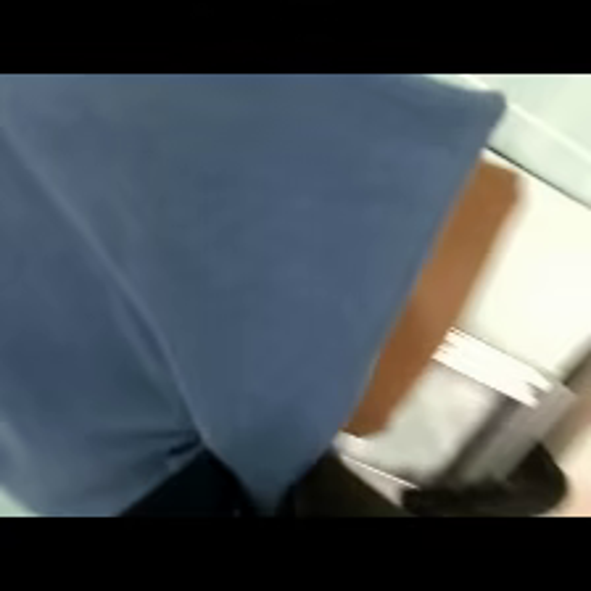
Question: Calculate the distance from the point at (x=452, y=378) to the point at (x=555, y=222). Answer in cm. A rough figure will do.
Answer: The segment joining the point at (x=452, y=378) and the point at (x=555, y=222) has a length of 12 centimetres.

Question: Tell me the distance from the viewpoint to the point at (x=513, y=455). Answer in cm. A rough figure will do.
Answer: The point at (x=513, y=455) has a depth from the camera of 44 centimetres.

Question: distance camera the point at (x=550, y=331)
Answer in cm. A rough figure will do.
Answer: The point at (x=550, y=331) appears at a camera distance of 41 centimetres.

Question: The point at (x=455, y=470) — depth? Answer in cm. A rough figure will do.
Answer: The z-distance from the camera to the point at (x=455, y=470) is 44 centimetres.

Question: Kindly provide the distance between the point at (x=513, y=455) and the point at (x=550, y=331). Answer in cm. A rough figure will do.
Answer: The distance of the point at (x=513, y=455) from the point at (x=550, y=331) is about 9 centimetres.

Question: How far away does the point at (x=555, y=222) sit from the point where this was shot? Answer in cm. A rough figure will do.
Answer: The estimated depth of the point at (x=555, y=222) from the camera is 39 centimetres.

Question: What's the distance between the point at (x=415, y=484) and the point at (x=455, y=470)? Answer in cm. A rough figure will do.
Answer: The point at (x=415, y=484) and the point at (x=455, y=470) are 3 centimetres apart.

